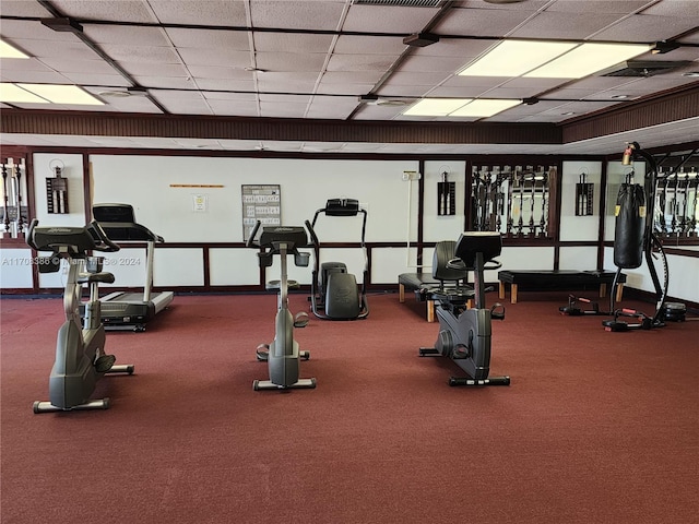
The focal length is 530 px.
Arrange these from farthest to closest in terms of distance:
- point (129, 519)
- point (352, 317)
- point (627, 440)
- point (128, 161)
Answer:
point (128, 161), point (352, 317), point (627, 440), point (129, 519)

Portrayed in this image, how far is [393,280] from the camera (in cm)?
905

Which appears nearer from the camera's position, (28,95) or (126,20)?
(126,20)

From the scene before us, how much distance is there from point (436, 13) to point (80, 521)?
130 inches

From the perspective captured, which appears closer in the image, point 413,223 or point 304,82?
point 304,82

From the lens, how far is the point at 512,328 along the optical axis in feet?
20.8

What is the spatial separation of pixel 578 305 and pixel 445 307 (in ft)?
12.0

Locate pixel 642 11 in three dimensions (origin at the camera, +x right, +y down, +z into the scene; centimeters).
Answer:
(173, -148, 314)

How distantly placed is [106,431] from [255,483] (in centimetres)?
123

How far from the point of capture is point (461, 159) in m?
8.98

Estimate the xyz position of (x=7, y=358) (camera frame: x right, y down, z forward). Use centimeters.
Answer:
(-321, 91, 499)

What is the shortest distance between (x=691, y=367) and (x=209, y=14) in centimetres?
488

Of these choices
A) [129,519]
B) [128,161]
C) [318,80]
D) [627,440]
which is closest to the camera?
[129,519]

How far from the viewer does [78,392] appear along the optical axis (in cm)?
370

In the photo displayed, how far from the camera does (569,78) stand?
4770 millimetres

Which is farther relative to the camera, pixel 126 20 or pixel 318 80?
pixel 318 80

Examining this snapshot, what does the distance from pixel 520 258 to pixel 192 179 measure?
564cm

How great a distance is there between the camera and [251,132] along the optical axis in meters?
7.21

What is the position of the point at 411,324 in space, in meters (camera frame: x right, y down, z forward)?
(0.76, 0.77, 6.54)

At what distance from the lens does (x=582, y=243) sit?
30.5 feet

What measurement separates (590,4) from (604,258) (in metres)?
7.13

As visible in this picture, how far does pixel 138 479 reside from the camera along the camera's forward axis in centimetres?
283

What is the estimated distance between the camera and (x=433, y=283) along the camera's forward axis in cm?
714
